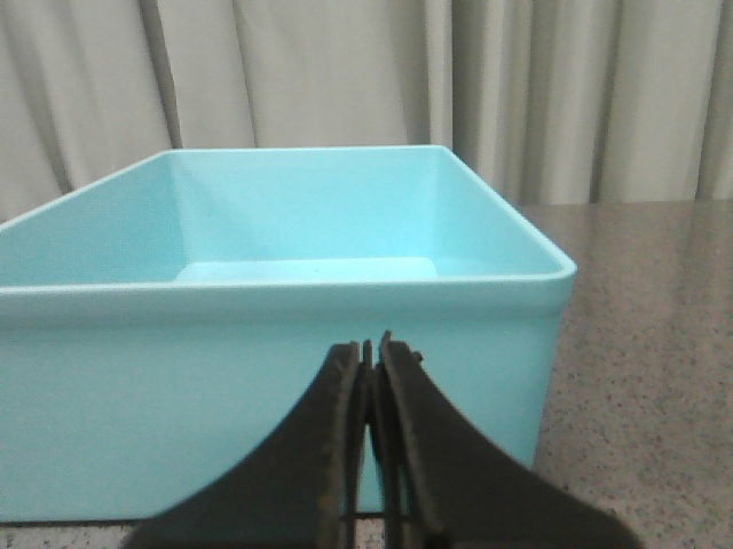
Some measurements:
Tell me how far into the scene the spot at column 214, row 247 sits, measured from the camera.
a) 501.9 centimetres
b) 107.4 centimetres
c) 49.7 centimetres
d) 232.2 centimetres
c
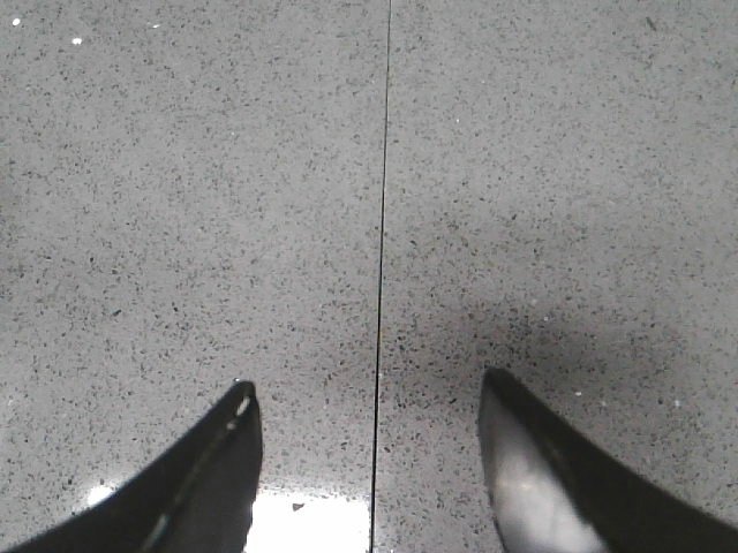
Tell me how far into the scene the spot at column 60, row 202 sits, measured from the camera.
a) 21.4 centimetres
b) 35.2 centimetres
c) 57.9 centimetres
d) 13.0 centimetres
b
